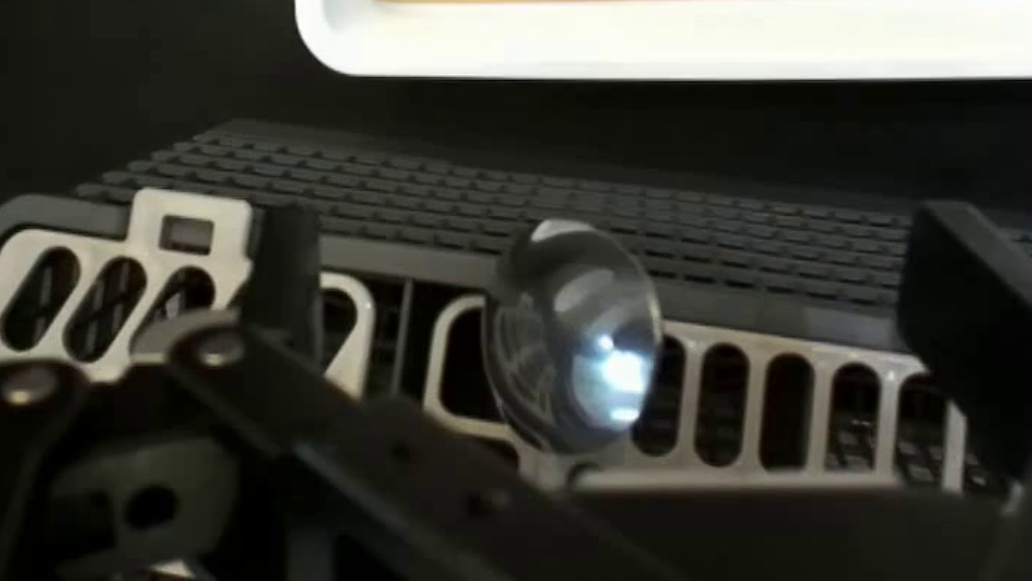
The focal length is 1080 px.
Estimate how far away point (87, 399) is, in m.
0.110
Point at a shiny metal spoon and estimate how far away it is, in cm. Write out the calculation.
Position in the image: (569, 334)
Opposite edges: (548, 452), (593, 228)
Size in pixels = √((593 - 548)² + (452 - 228)²) = 228 px
True size ≈ 3.8 cm
Depth = focal length · true size / size in pixels = 1080 · 3.8 / 228 = 18.0 cm
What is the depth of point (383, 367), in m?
0.229
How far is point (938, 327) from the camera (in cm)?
14.9
